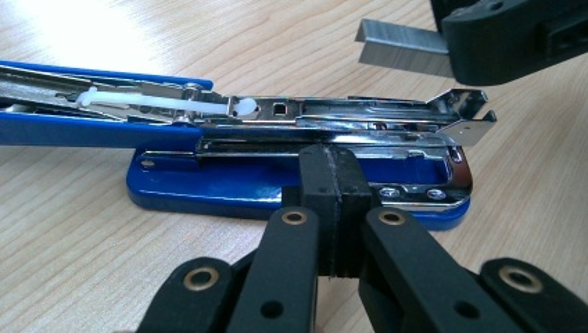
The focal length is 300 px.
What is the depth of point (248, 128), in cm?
10.1
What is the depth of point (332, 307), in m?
0.10
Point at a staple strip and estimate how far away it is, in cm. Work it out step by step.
Pixel: (401, 45)
Edge pixels: (355, 38), (446, 55)
Apparent size = sqrt((446 - 355)^2 + (55 - 38)^2) = 93 px
Physical size ≈ 2.7 cm
Depth = focal length * physical size / apparent size = 300 * 2.7 / 93 = 8.7 cm
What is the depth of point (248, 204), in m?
0.11
